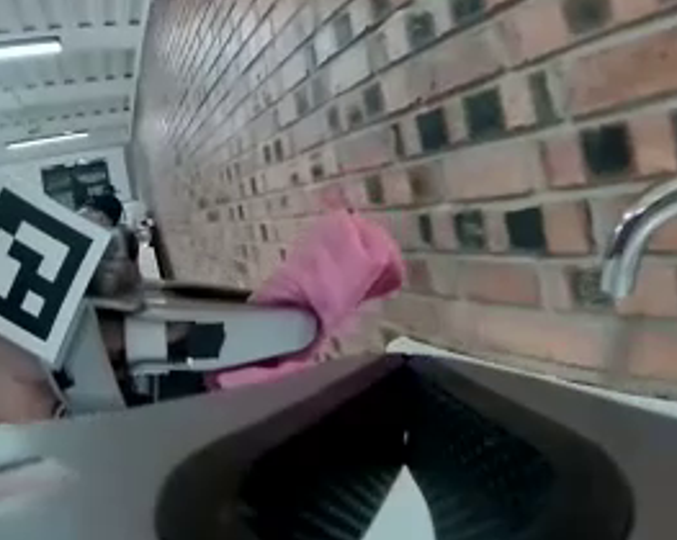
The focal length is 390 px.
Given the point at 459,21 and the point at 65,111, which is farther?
the point at 65,111

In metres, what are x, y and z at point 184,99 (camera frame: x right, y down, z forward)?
(-0.682, -0.695, 1.526)

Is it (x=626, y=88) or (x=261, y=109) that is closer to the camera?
(x=626, y=88)

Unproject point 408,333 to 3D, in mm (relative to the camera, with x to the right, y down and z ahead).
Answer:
(104, 98, 600)

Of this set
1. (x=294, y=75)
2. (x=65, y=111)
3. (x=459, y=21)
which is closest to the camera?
(x=459, y=21)

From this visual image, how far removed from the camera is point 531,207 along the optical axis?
0.339 m

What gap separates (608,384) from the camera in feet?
1.083

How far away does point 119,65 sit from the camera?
3511mm

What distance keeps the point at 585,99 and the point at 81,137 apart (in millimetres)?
5219

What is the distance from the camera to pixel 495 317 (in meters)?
0.431

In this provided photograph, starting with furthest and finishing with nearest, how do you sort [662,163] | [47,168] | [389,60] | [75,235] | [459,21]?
[47,168], [389,60], [459,21], [662,163], [75,235]

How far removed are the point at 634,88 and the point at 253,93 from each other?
2.632 ft

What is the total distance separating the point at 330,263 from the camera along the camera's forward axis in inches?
9.33

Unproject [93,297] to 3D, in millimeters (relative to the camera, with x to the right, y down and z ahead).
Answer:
(-111, 16, 172)

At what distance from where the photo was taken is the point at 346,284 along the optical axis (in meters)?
0.237

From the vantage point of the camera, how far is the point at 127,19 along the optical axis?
2.927 meters

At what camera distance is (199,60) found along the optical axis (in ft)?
3.878

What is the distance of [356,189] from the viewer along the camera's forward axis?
0.588 meters

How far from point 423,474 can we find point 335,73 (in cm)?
55.5

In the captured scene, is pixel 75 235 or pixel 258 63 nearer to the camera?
pixel 75 235

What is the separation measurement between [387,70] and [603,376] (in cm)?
42.8

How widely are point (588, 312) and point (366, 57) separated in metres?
0.411

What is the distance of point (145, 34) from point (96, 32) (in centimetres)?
114.9
